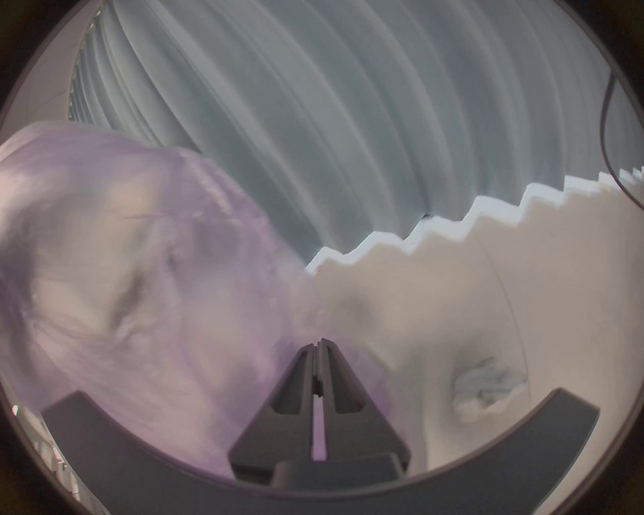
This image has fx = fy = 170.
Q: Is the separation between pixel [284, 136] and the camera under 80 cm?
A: Yes.
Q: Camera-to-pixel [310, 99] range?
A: 36.3 cm.
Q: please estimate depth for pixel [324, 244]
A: 71.6 cm.
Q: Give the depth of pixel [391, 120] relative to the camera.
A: 35.7 cm.
